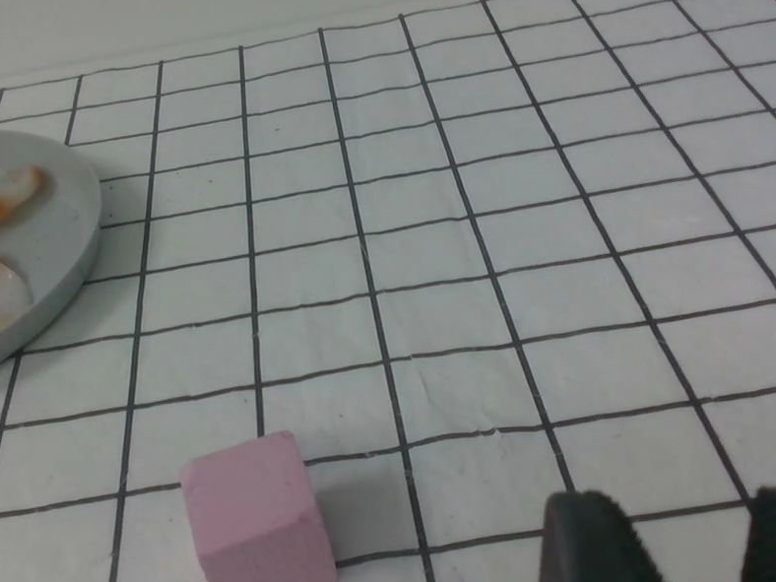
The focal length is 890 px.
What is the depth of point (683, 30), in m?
0.462
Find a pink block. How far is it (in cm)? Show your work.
Pixel: (264, 549)
Endpoints: (195, 545), (317, 506)
Apparent size = √((317 - 195)² + (545 - 506)²) = 128 px
Physical size ≈ 3.4 cm
Distance = focal length × physical size / apparent size = 890 × 3.4 / 128 = 23.6 cm
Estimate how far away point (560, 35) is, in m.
0.478
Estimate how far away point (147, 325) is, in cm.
36.1
